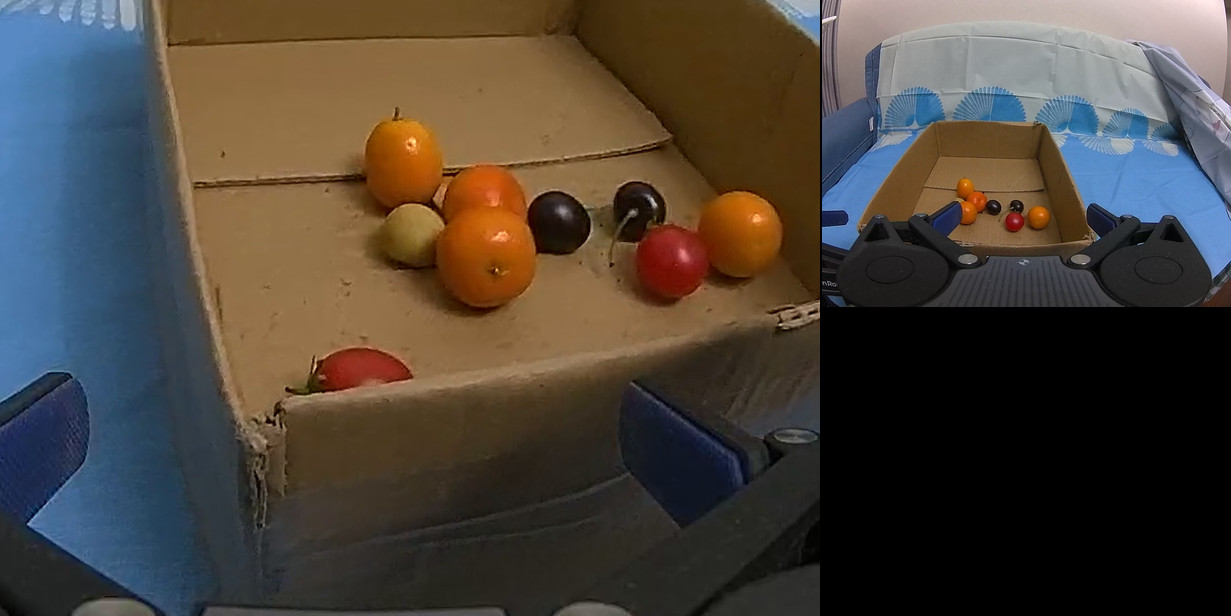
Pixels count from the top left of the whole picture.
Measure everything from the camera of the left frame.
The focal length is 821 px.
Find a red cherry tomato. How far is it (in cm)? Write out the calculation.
Location: (670, 262)
Edge pixels: (672, 224), (672, 302)
Apparent size = 302 - 224 = 78 px
True size ≈ 3.3 cm
Distance from the camera = focal length * true size / apparent size = 821 * 3.3 / 78 = 34.7 cm
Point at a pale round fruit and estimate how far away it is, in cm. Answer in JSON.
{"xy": [411, 235], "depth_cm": 34.4}
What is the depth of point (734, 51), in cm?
39.0
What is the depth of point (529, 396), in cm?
16.7
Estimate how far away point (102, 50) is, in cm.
51.6
